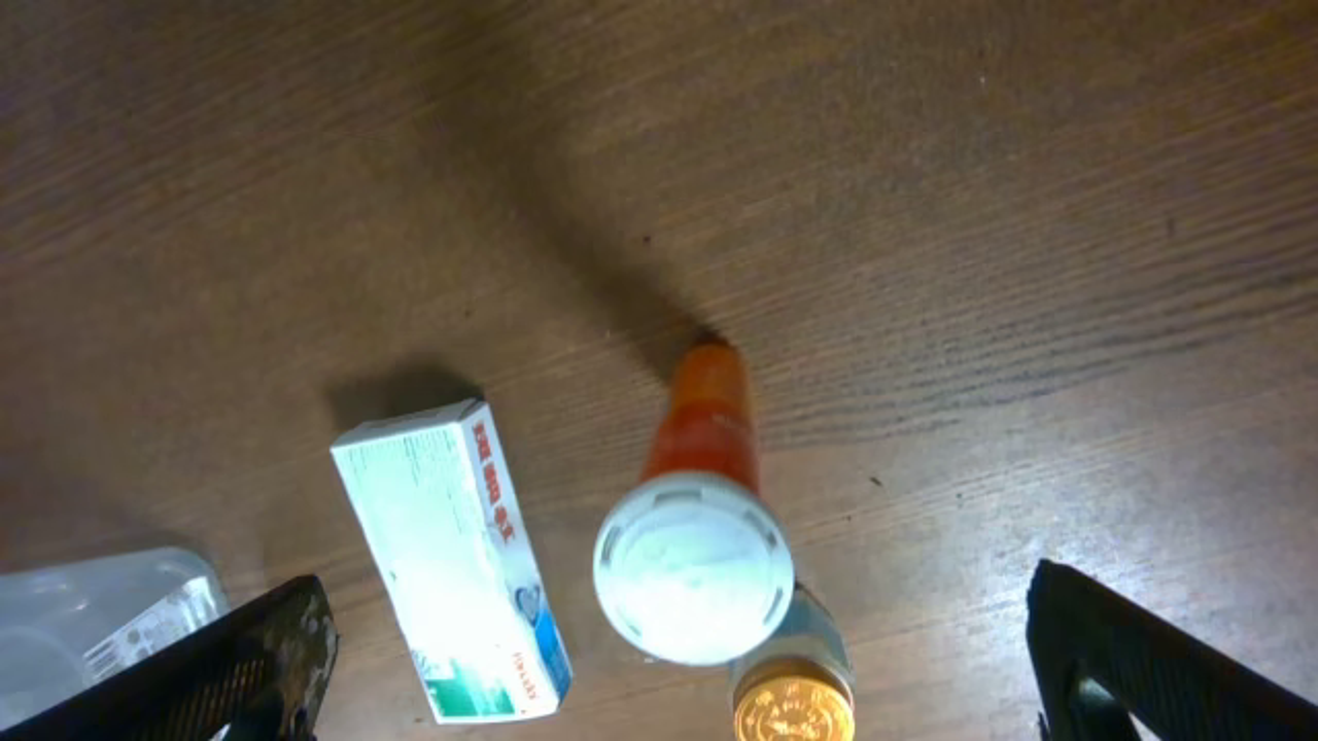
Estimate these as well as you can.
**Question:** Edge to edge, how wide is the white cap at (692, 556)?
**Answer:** 3.4cm

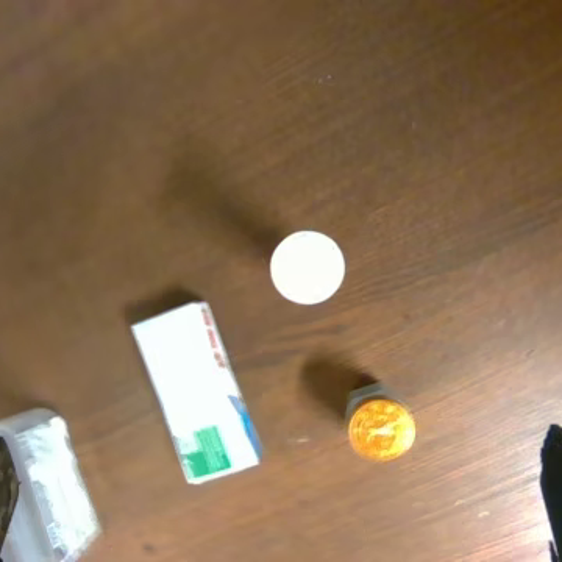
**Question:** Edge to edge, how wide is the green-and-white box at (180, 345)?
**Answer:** 5.4cm

